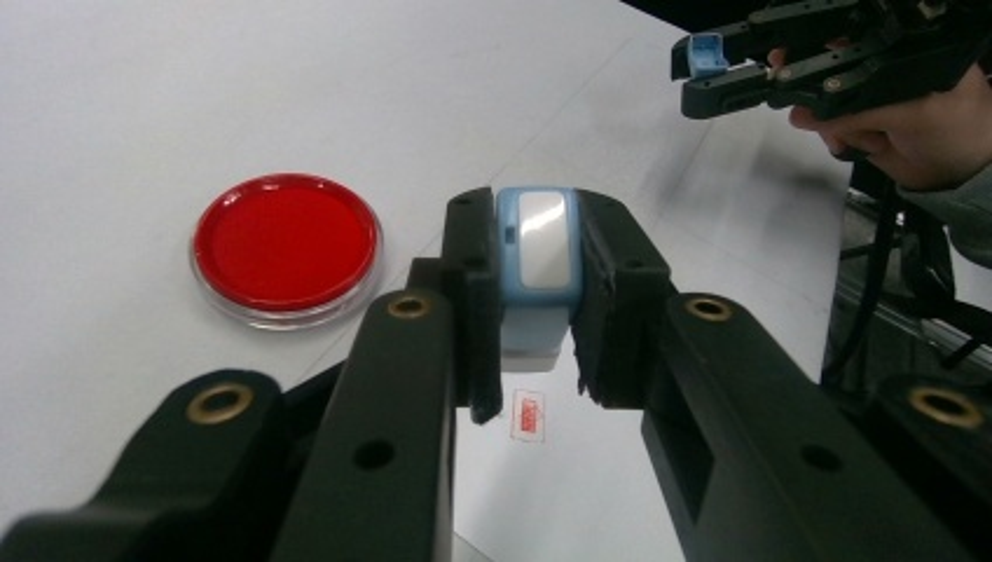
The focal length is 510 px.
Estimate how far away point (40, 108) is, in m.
0.246
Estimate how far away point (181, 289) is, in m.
0.210
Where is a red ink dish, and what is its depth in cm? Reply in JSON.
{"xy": [286, 237], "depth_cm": 22.1}
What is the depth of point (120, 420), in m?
0.176
